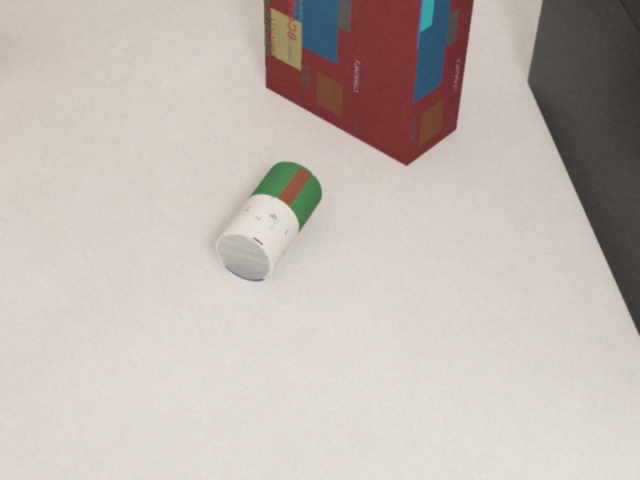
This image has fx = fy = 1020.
(1) I need to know which is nearer the camera, point [498, 294] or point [531, 158].
Solution: point [498, 294]
(2) In this picture, how far from the camera is the battery near [269, 221] in mm? Just the number.
Solution: 414
(3) What depth does the camera see point [403, 26] at in mm? Just the number.
Solution: 433
